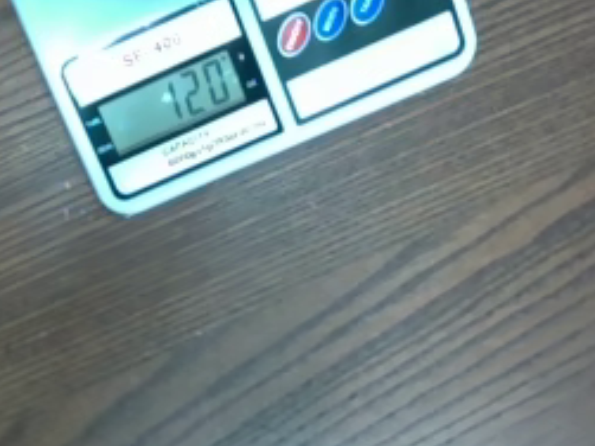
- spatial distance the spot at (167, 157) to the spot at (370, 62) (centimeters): 8.3
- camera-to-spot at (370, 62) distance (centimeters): 30.1
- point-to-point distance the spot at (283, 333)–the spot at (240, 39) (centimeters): 11.7
